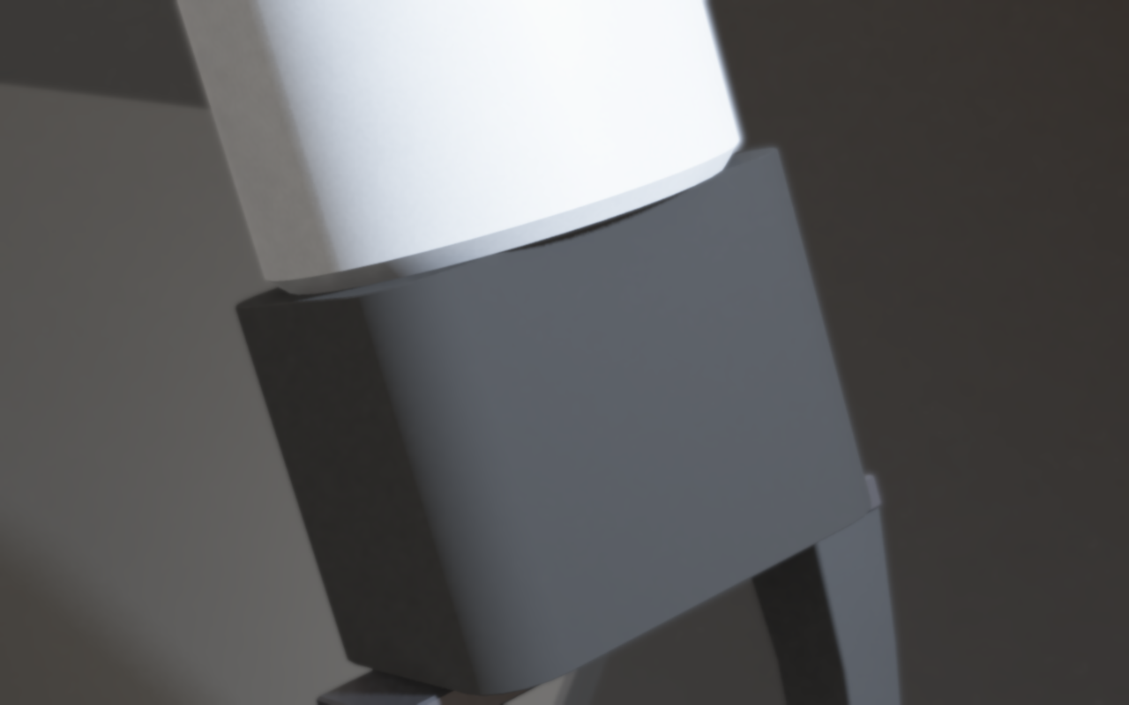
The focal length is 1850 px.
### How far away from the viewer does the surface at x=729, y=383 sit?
27.1 centimetres.

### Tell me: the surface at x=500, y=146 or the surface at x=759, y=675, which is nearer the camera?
The surface at x=500, y=146.

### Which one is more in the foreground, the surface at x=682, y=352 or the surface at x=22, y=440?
The surface at x=682, y=352.

